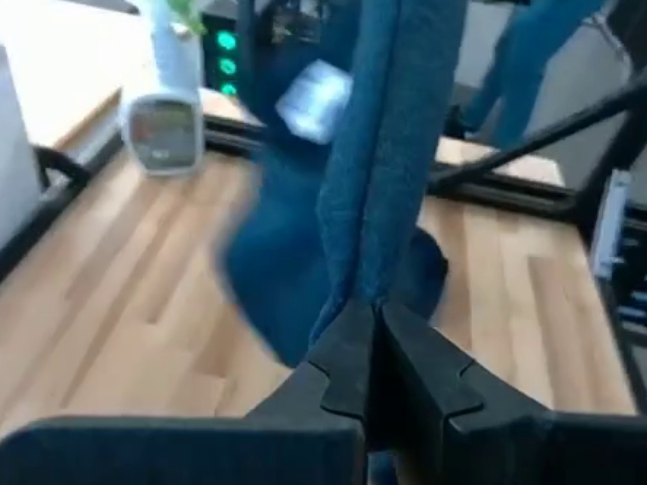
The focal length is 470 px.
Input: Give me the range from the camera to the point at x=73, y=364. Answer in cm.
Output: 47.8 centimeters
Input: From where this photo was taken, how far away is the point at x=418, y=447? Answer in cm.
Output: 7.2 centimeters
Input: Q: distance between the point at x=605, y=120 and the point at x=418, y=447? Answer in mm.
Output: 685 millimeters
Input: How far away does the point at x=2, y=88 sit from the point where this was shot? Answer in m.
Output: 0.498 meters
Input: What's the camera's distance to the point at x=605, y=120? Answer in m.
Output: 0.619 meters
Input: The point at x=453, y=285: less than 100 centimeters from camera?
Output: Yep
